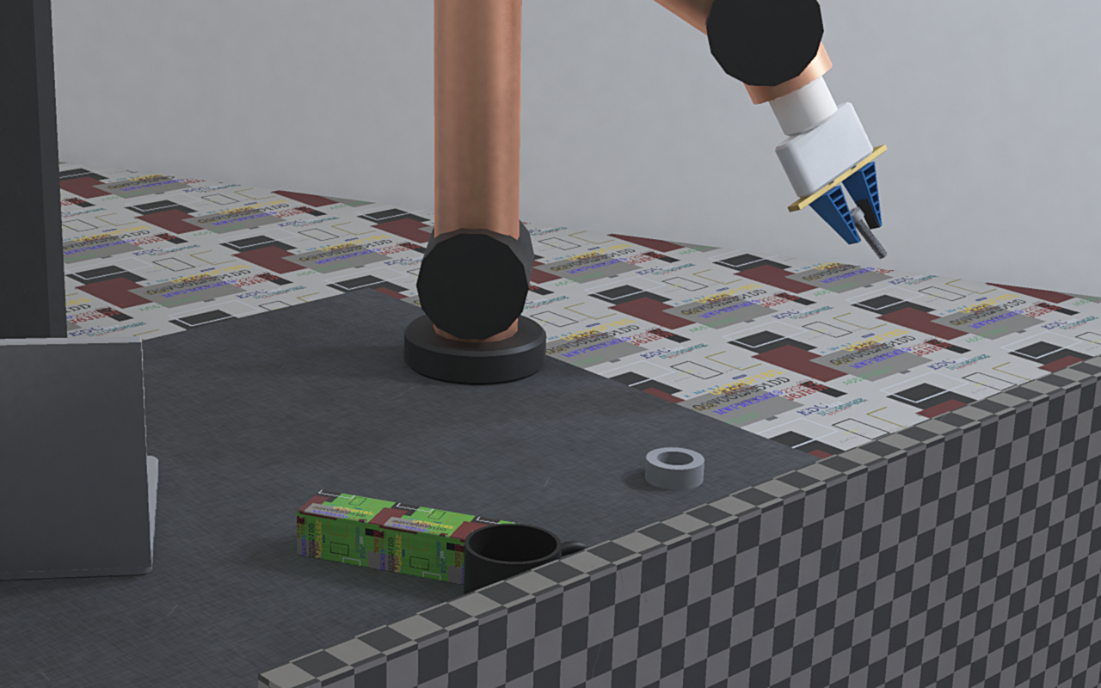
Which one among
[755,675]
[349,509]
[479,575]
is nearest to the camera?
[755,675]

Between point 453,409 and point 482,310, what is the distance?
0.109 meters

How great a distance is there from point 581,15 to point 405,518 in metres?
3.144

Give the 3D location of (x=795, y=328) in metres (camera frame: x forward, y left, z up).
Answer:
(4.047, -0.499, 0.032)

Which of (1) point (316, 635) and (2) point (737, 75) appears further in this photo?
(2) point (737, 75)

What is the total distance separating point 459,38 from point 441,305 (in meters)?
0.257

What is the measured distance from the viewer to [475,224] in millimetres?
1902

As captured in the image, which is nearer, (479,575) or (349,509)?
(479,575)

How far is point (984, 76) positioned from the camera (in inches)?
167.92

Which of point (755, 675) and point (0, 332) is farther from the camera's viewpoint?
point (0, 332)

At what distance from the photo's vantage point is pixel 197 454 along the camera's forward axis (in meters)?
1.739

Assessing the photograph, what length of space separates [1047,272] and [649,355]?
3.389ft

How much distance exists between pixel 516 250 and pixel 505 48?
193 millimetres

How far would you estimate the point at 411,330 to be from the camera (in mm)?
1968

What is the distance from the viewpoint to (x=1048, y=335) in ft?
13.294

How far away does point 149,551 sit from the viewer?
149.7 cm

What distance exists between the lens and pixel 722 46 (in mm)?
1840

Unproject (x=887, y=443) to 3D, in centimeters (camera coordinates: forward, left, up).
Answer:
(97.9, -16.6, -4.9)

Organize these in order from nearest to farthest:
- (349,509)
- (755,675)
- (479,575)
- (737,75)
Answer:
(755,675)
(479,575)
(349,509)
(737,75)

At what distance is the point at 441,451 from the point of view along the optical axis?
5.783 ft

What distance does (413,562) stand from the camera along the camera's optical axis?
1518 mm

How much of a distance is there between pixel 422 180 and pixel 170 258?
2.349ft

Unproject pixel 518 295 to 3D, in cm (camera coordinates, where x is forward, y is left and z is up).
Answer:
(190.5, 3.1, 4.7)
